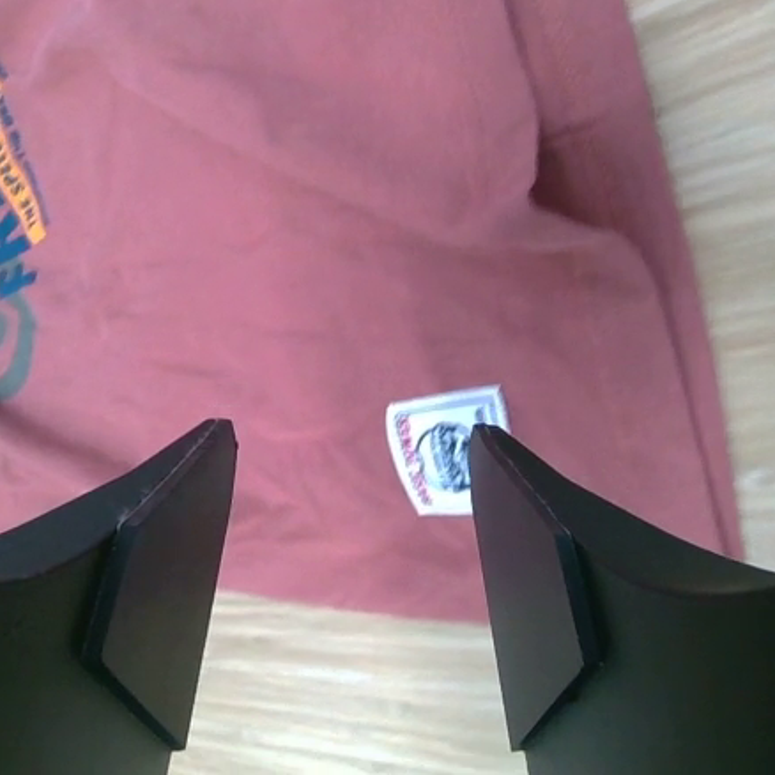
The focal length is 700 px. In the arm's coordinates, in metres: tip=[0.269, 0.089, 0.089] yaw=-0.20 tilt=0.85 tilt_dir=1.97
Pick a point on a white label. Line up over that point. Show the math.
White label: at (430, 429)
Spot straight below the gripper: (485, 366)
Error right in the picture ≈ -0.017 m
Error up in the picture ≈ -0.023 m
Picture right, in the arm's axes = (cos(yaw), sin(yaw)) = (cos(-0.20), sin(-0.20)) = (0.980, -0.199)
Picture up, in the arm's axes = (-sin(yaw), cos(yaw)) = (0.199, 0.980)
Move = error right · picture right + error up · picture up = -0.017 · (0.980, -0.199) + (-0.023) · (0.199, 0.980) = (-0.021, -0.019) m
Target = tip + move = (0.269, 0.089) + (-0.021, -0.019) = (0.248, 0.070) m
Length of the move = √((-0.021)² + (-0.019)²) = 0.028 m
Lined up already (within 0.02 m)? 0.028 ≥ 0.02, so no
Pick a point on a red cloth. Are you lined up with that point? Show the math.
Red cloth: at (245, 160)
Spot straight below the gripper: (485, 366)
Error right in the picture ≈ -0.091 m
Error up in the picture ≈ 0.063 m
Picture right, in the arm's axes = (cos(yaw), sin(yaw)) = (cos(-0.20), sin(-0.20)) = (0.980, -0.199)
Picture up, in the arm's axes = (-sin(yaw), cos(yaw)) = (0.199, 0.980)
Move = error right · picture right + error up · picture up = -0.091 · (0.980, -0.199) + 0.063 · (0.199, 0.980) = (-0.077, 0.080) m
Target = tip + move = (0.269, 0.089) + (-0.077, 0.080) = (0.192, 0.169) m
Length of the move = √((-0.077)² + 0.080²) = 0.111 m
Lined up (within 0.02 m)? 0.111 ≥ 0.02, so no
